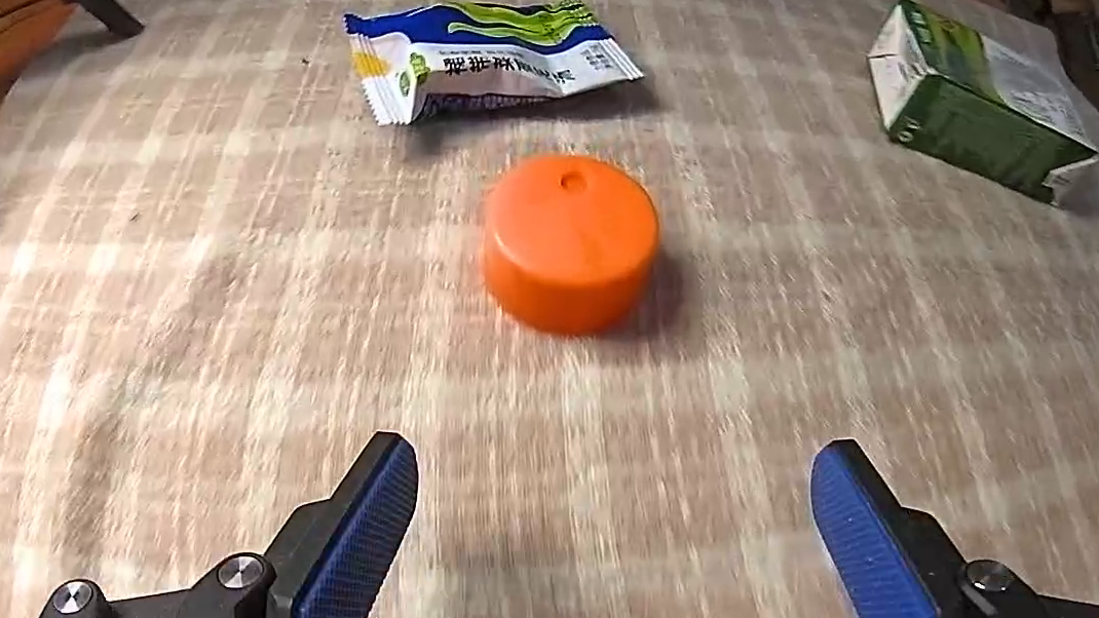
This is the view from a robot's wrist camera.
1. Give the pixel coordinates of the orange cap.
569,256
